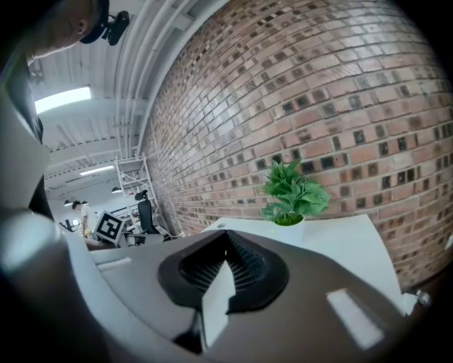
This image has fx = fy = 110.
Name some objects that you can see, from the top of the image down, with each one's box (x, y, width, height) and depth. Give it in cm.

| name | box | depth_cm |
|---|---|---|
| green potted plant | [263, 160, 68, 66] | 27.8 |
| black office chair | [134, 190, 26, 44] | 143.2 |

